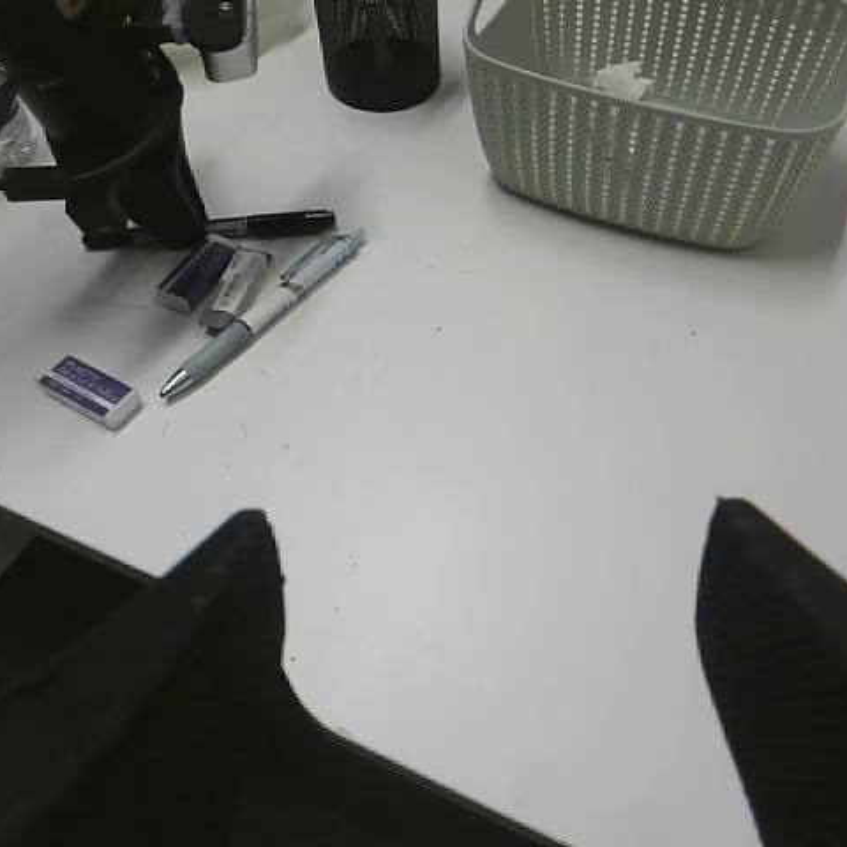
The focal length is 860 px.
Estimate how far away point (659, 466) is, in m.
0.40
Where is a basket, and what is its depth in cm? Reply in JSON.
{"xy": [699, 163], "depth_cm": 43.3}
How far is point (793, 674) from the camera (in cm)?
9.1
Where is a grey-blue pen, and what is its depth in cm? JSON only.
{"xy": [311, 272], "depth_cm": 45.9}
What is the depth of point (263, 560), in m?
0.11
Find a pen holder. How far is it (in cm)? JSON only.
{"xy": [378, 43], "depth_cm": 53.5}
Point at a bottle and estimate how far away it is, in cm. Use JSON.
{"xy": [13, 149], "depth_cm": 51.2}
